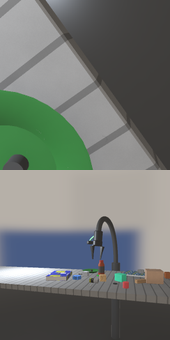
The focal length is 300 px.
Taking depth into account, what's the distance between the cap at <15, 167> and point <47, 150>? Roughly is fine. Reply in plain English. That's roughly 1 in.
How far away from the viewer does point <47, 150> sit? Roughly is fine. Reply in plain English. It's 9 in away.
Distance of the cap at <15, 167> from the lens? Roughly is fine. Reply in plain English. 9 in from the camera.
Say the depth of point <156, 89>. Roughly is fine. Reply in plain English. Depth: 41 in.
Give me the depth of point <13, 5>. Roughly is fine. Reply in plain English. 9 in or so.
At what distance from the camera does point <39, 109> appear? Roughly is fine. Reply in plain English. Looks like 9 in.
